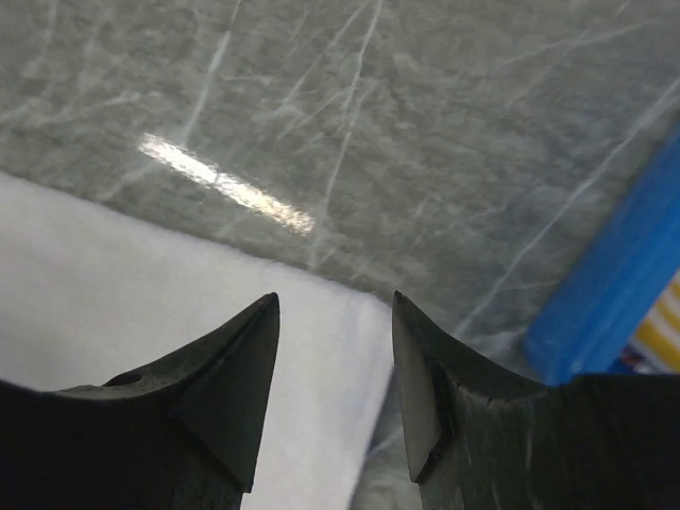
the spot at (255, 107) depth (from camera) - 29.5 cm
the spot at (190, 375) camera depth - 7.8 cm
lens-to-spot at (370, 235) distance - 29.1 cm
